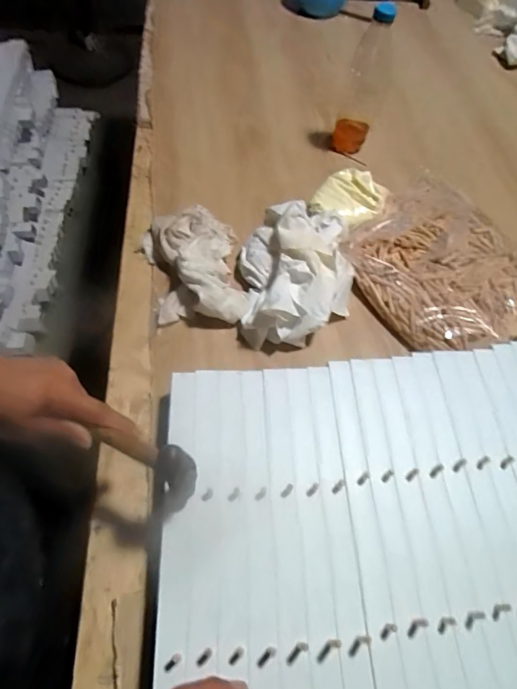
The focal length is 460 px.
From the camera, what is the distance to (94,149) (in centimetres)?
193.7

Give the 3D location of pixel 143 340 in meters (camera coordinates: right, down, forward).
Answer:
(-0.148, -0.005, 0.587)

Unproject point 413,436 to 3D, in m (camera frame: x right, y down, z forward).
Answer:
(0.163, 0.097, 0.479)

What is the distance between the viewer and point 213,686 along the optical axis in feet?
1.136

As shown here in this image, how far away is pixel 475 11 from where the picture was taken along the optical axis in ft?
3.692

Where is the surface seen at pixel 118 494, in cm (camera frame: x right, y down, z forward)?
(-14.9, 15.9, 48.4)

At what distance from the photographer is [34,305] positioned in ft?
4.319

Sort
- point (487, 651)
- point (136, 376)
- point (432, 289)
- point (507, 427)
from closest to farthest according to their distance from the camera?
point (487, 651) → point (507, 427) → point (136, 376) → point (432, 289)

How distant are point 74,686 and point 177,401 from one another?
267 mm

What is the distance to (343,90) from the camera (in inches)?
37.39

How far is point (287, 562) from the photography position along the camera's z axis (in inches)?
16.50

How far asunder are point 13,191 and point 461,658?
147.8 centimetres

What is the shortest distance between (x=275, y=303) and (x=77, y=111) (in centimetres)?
169.6

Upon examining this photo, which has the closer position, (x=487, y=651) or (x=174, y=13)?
(x=487, y=651)

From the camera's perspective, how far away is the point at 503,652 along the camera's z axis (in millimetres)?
385

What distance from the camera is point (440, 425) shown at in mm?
488

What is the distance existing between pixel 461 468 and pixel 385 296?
9.69 inches

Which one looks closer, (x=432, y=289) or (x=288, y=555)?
(x=288, y=555)

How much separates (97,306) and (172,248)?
1071mm

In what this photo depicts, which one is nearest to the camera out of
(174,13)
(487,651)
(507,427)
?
(487,651)

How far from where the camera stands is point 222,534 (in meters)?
0.428

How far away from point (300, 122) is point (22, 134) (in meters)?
1.009

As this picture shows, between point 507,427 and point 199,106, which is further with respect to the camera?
point 199,106
